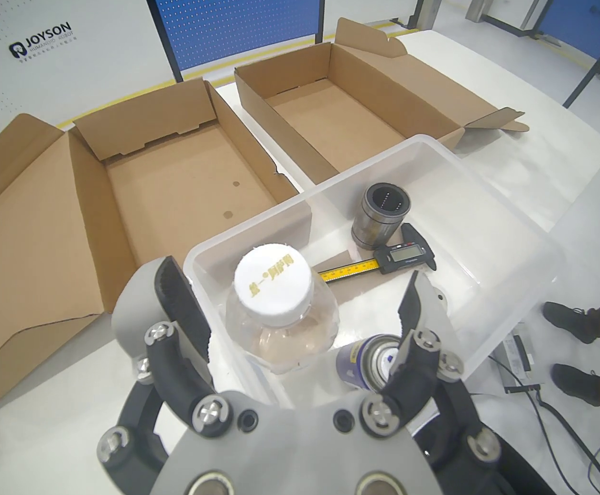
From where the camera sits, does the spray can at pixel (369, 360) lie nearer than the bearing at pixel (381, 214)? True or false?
true
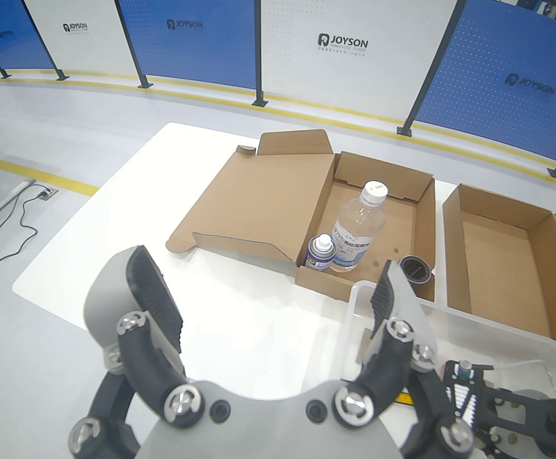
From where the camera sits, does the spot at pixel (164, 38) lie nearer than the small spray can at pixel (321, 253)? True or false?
false
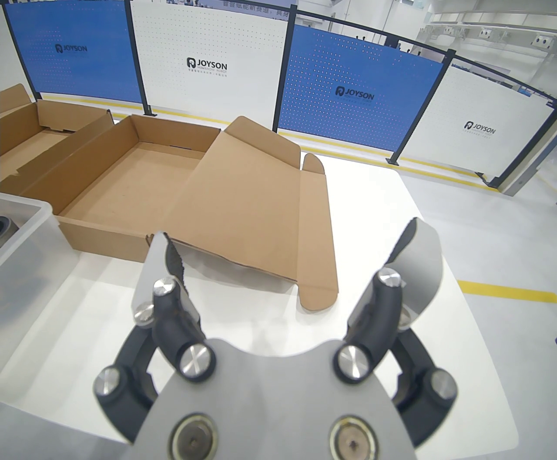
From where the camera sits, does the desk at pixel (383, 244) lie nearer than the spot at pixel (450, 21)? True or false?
true
